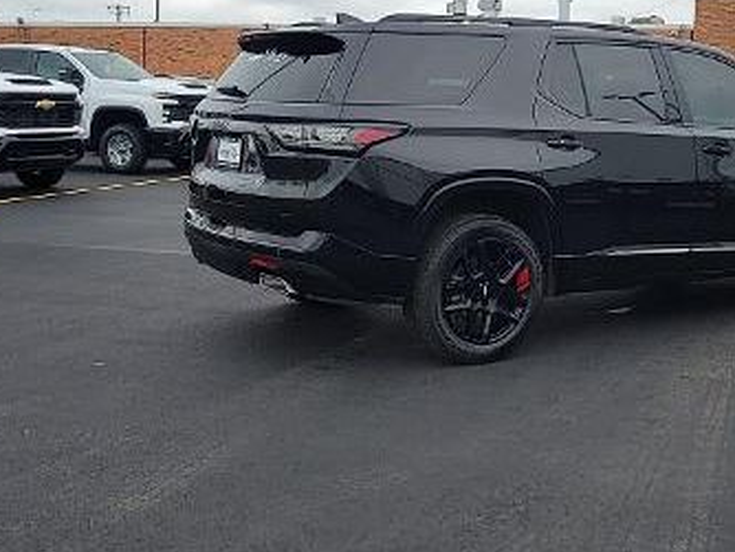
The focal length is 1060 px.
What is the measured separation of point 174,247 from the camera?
989 cm

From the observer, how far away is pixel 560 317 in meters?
7.04

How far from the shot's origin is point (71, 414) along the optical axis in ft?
16.2

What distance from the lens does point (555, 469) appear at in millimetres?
4246

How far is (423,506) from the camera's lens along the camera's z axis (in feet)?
12.7

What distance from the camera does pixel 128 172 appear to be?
17743 millimetres

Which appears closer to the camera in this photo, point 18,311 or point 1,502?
point 1,502

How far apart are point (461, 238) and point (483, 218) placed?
186 millimetres

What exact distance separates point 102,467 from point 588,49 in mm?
3717

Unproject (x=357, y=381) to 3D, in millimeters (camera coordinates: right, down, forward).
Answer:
(-48, 541, 5509)

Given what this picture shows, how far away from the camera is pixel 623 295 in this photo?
781 cm

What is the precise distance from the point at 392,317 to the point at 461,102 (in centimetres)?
183

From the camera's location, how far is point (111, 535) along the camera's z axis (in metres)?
3.64

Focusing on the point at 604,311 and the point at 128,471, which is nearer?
the point at 128,471

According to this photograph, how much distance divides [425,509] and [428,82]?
2686 millimetres

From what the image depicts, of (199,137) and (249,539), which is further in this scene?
(199,137)

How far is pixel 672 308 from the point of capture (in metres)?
7.33

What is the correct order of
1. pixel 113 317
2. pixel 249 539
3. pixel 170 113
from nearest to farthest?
pixel 249 539 → pixel 113 317 → pixel 170 113

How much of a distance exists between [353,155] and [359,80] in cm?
46

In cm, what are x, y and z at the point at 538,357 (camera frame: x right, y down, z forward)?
(97, 46, 599)

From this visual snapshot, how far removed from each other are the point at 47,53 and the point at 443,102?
1373cm

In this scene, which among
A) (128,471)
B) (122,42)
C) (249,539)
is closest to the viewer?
(249,539)

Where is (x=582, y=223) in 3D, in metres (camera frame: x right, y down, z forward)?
(1.24, -0.30, 6.04)
